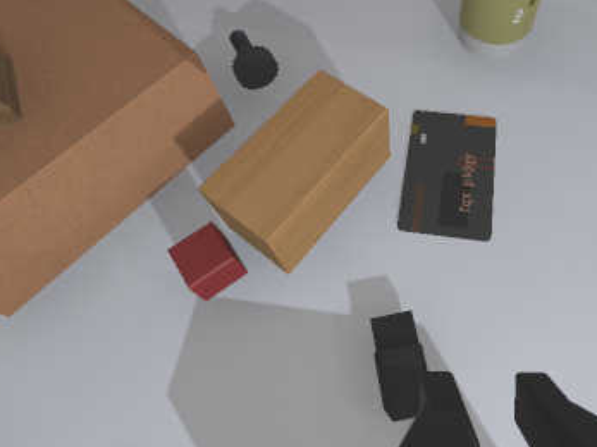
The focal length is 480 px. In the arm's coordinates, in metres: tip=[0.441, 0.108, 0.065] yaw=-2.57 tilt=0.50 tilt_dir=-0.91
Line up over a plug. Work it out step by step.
Plug: pixel (398, 363)
Spot straight below the gripper: (442, 417)
Gap right in the picture ≈ -0.021 m
Gap up in the picture ≈ 0.023 m
Picture right, in the arm's axes = (cos(yaw), sin(yaw)) = (cos(-2.57), sin(-2.57)) = (-0.841, -0.541)
Picture up, in the arm's axes = (-sin(yaw), cos(yaw)) = (0.541, -0.841)
Move = gap right * picture right + gap up * picture up = -0.021 * (-0.841, -0.541) + 0.023 * (0.541, -0.841) = (0.030, -0.008) m
New position = tip + move = (0.441, 0.108) + (0.030, -0.008) = (0.471, 0.100) m
Length of the move = sqrt(0.030^2 + (-0.008)^2) = 0.031 m
Lined up to begin with (within 0.02 m)? 0.031 >= 0.02, so no
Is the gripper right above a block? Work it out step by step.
Block: pixel (301, 169)
Spot straight below the gripper: (442, 417)
Gap right in the picture ≈ -0.068 m
Gap up in the picture ≈ 0.110 m
Picture right, in the arm's axes = (cos(yaw), sin(yaw)) = (cos(-2.57), sin(-2.57)) = (-0.841, -0.541)
Picture up, in the arm's axes = (-sin(yaw), cos(yaw)) = (0.541, -0.841)
Move = gap right * picture right + gap up * picture up = -0.068 * (-0.841, -0.541) + 0.110 * (0.541, -0.841) = (0.117, -0.056) m
New position = tip + move = (0.441, 0.108) + (0.117, -0.056) = (0.558, 0.052) m
Length of the move = sqrt(0.117^2 + (-0.056)^2) = 0.130 m
Lined up (within 0.02 m)? 0.130 >= 0.02, so no
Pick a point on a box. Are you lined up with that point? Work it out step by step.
Box: pixel (35, 169)
Spot straight below the gripper: (442, 417)
Gap right in the picture ≈ -0.192 m
Gap up in the picture ≈ 0.102 m
Picture right, in the arm's axes = (cos(yaw), sin(yaw)) = (cos(-2.57), sin(-2.57)) = (-0.841, -0.541)
Picture up, in the arm's axes = (-sin(yaw), cos(yaw)) = (0.541, -0.841)
Move = gap right * picture right + gap up * picture up = -0.192 * (-0.841, -0.541) + 0.102 * (0.541, -0.841) = (0.217, 0.018) m
New position = tip + move = (0.441, 0.108) + (0.217, 0.018) = (0.658, 0.126) m
Length of the move = sqrt(0.217^2 + 0.018^2) = 0.218 m
Lined up (within 0.02 m)? 0.218 >= 0.02, so no
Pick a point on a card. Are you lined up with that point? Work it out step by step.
Card: pixel (449, 176)
Spot straight below the gripper: (442, 417)
Gap right in the picture ≈ 0.012 m
Gap up in the picture ≈ 0.133 m
Picture right, in the arm's axes = (cos(yaw), sin(yaw)) = (cos(-2.57), sin(-2.57)) = (-0.841, -0.541)
Picture up, in the arm's axes = (-sin(yaw), cos(yaw)) = (0.541, -0.841)
Move = gap right * picture right + gap up * picture up = 0.012 * (-0.841, -0.541) + 0.133 * (0.541, -0.841) = (0.062, -0.118) m
New position = tip + move = (0.441, 0.108) + (0.062, -0.118) = (0.503, -0.010) m
Length of the move = sqrt(0.062^2 + (-0.118)^2) = 0.133 m
Lined up (within 0.02 m)? 0.133 >= 0.02, so no
